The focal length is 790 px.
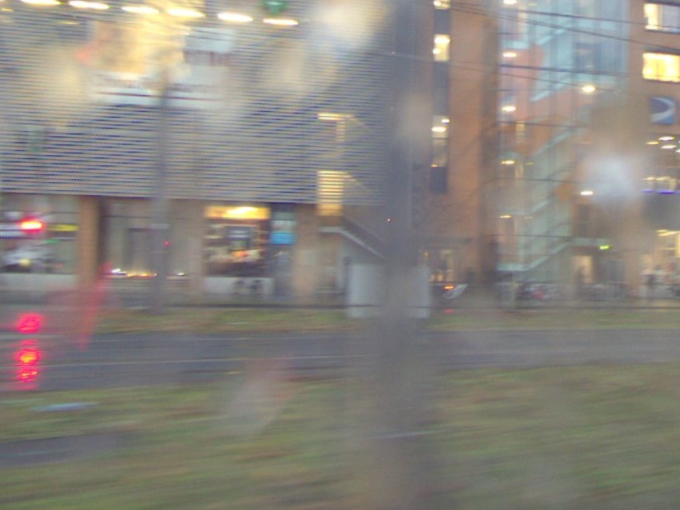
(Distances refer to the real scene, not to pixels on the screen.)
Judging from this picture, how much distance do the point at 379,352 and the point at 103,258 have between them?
40.9m

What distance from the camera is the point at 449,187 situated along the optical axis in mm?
48178

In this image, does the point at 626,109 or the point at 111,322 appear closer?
the point at 111,322

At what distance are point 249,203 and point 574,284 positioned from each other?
18.6 metres

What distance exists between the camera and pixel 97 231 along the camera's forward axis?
42.5 meters

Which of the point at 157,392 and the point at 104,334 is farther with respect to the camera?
the point at 104,334

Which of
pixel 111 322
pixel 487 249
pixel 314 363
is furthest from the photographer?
pixel 487 249

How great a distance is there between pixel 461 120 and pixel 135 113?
1922cm

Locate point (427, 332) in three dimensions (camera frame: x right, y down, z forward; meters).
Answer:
(0.46, 0.39, 4.09)

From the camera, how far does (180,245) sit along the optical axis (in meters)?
43.5

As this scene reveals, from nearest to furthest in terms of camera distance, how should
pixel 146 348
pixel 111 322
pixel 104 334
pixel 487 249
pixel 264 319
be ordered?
pixel 146 348
pixel 104 334
pixel 111 322
pixel 264 319
pixel 487 249

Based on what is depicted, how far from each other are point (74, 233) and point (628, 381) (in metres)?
35.7

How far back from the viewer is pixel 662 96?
49.3m

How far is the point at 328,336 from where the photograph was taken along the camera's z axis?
50.0ft

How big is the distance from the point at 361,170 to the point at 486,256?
11296mm

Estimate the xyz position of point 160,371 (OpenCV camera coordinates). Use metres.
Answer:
(-2.20, 1.39, 10.14)

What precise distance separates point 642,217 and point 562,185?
8.44 meters

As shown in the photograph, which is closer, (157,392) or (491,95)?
(157,392)

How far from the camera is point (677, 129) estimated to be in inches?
1979

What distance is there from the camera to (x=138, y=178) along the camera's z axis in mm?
40932

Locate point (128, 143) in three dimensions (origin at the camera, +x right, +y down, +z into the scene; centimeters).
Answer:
(-1039, -534, 4066)

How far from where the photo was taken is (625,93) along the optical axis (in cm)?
4939

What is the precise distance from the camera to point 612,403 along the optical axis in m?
8.00
